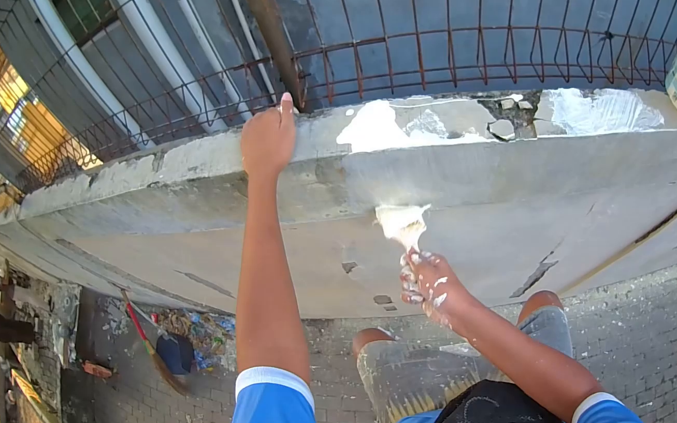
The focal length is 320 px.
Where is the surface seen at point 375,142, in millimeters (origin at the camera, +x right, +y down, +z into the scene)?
(55, -104, 471)

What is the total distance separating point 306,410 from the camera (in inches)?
10.13

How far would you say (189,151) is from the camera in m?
0.55

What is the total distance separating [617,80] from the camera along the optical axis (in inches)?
22.20

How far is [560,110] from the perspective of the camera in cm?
37.8

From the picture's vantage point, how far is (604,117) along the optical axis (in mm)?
349

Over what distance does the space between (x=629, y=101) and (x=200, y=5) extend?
1.35 meters

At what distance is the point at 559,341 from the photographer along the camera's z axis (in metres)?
0.50

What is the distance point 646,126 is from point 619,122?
0.187 feet

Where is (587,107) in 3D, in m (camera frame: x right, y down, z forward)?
(0.378, -0.161, 0.363)

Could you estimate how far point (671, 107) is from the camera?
304 millimetres

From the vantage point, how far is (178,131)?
91.6 centimetres

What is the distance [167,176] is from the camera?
0.54 metres

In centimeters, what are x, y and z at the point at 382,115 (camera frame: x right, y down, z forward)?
(6.5, -14.5, 46.6)
